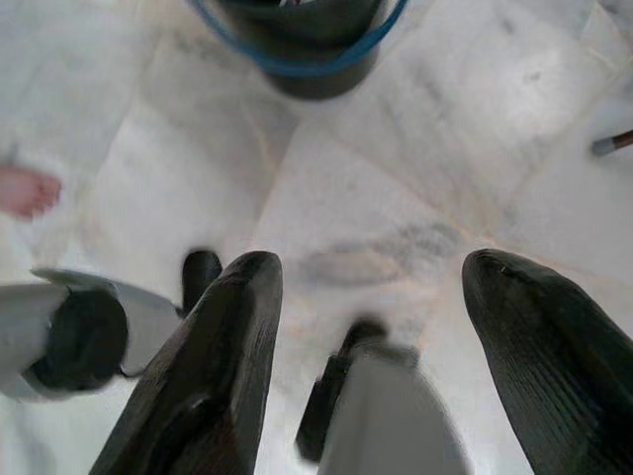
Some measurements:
(1) What is the true 3D distance from the surface at (68, 227) to the surface at (472, 28)?
Options: 80.2 cm | 176.4 cm
Solution: 80.2 cm
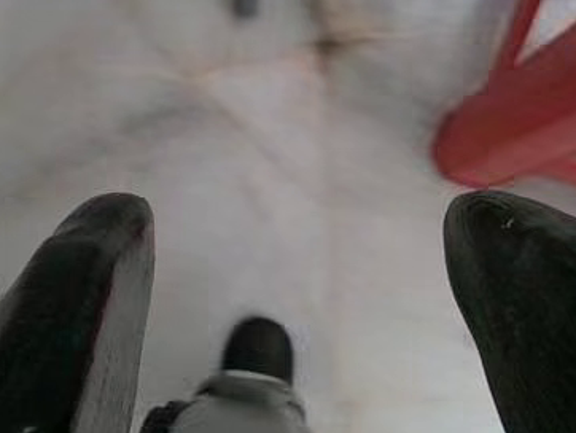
(2) What is the true 3D distance from the surface at (549, 225) to the surface at (559, 408) in centimeters?
Solution: 2.2 cm.
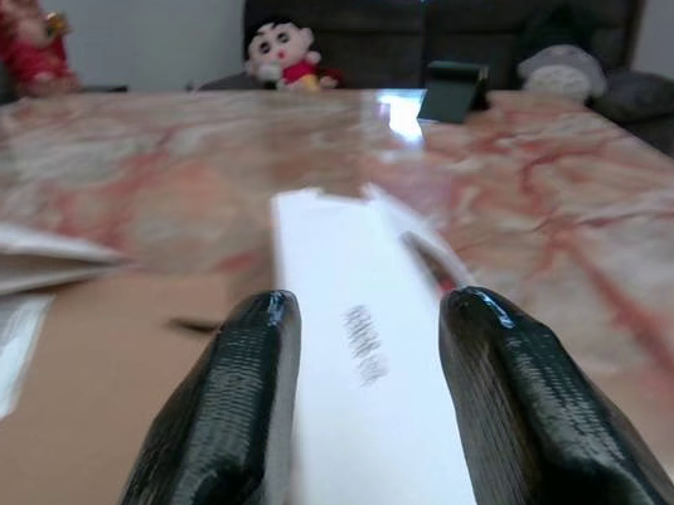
(3) What is the true 3D distance from the surface at (117, 159) to the surface at (140, 116)?
Options: 83.1 cm | 43.4 cm | 22.6 cm
Solution: 22.6 cm
